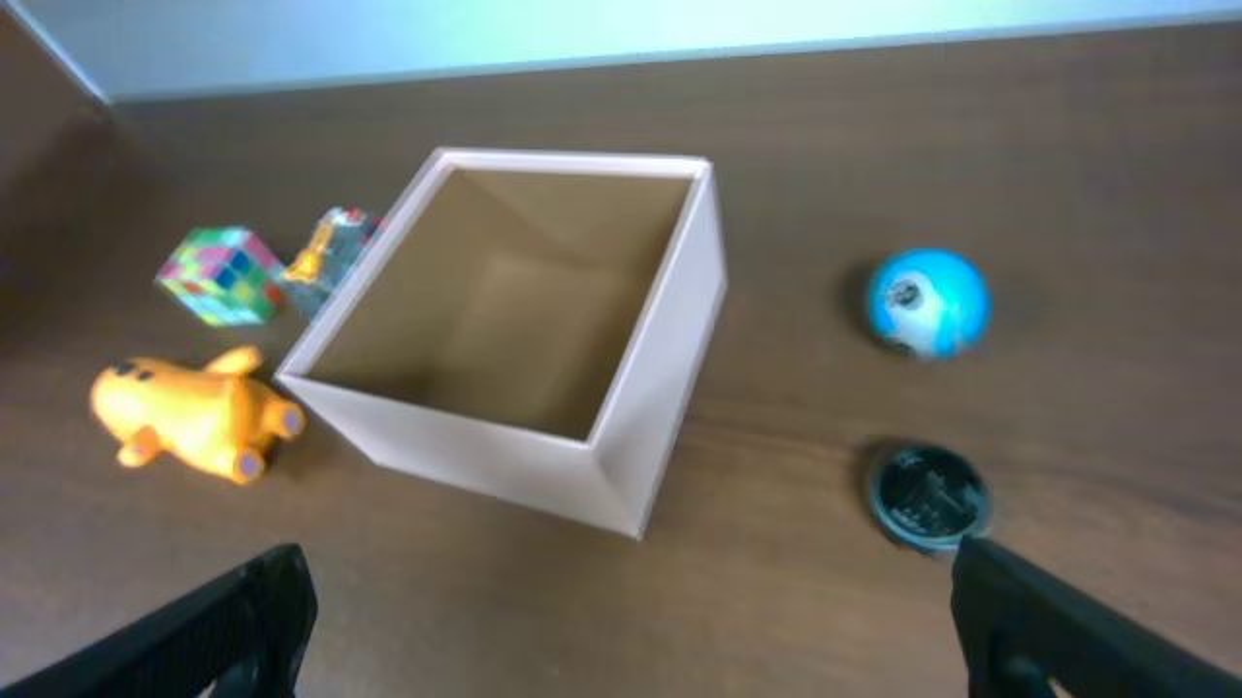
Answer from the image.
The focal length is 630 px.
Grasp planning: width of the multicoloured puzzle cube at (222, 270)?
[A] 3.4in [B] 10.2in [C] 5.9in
[A] 3.4in
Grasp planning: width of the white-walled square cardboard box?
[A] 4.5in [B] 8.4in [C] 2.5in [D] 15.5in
[B] 8.4in
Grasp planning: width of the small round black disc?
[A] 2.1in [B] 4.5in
[A] 2.1in
